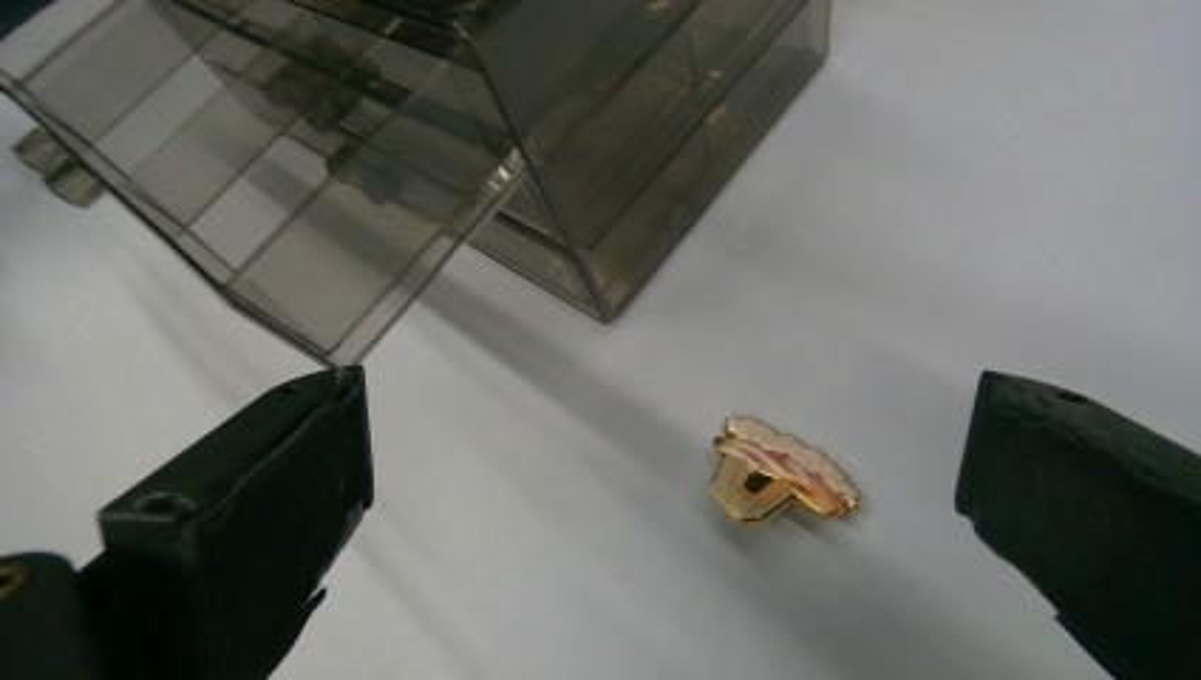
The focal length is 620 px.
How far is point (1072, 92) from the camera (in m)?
0.192
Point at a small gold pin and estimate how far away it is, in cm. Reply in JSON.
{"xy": [774, 474], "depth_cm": 15.2}
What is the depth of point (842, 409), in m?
0.163
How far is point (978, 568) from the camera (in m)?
0.137
